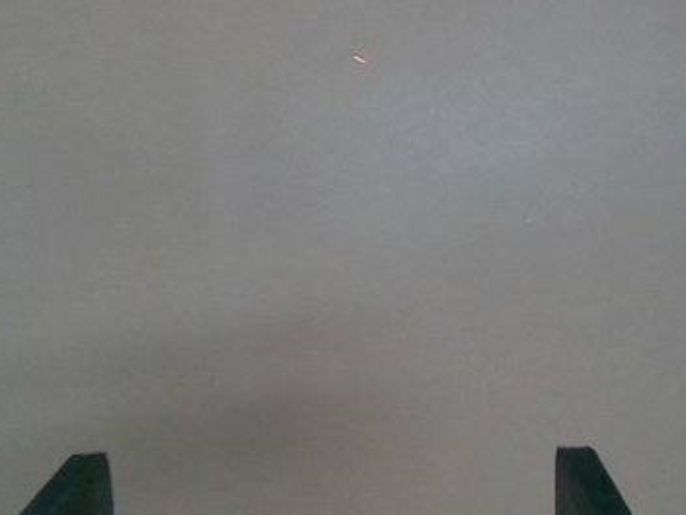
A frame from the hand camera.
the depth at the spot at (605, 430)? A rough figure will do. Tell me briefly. Seen from the camera, the spot at (605, 430) lies at a depth of 63 centimeters.
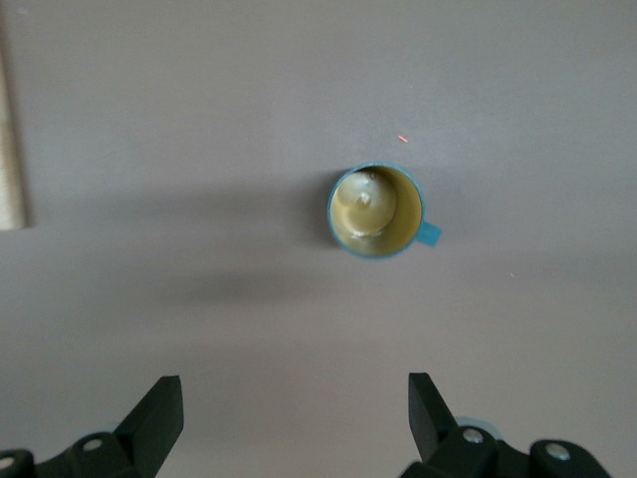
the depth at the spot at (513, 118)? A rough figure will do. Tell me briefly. Seen from the camera, the spot at (513, 118) lies at a depth of 40 centimeters.
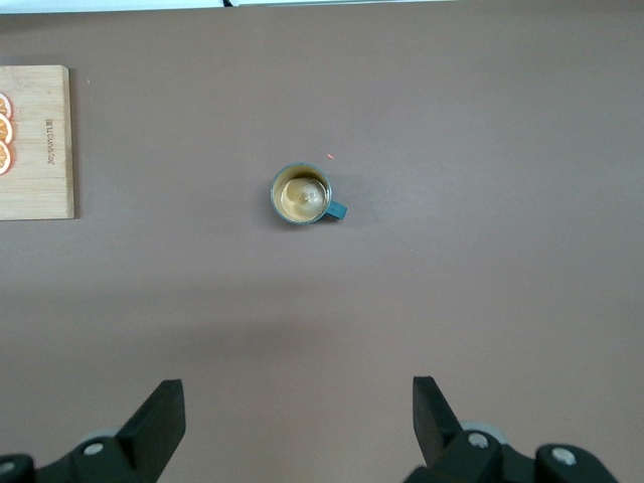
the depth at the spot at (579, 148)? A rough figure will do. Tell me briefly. Seen from the camera, the spot at (579, 148) lies at a depth of 60 centimeters.
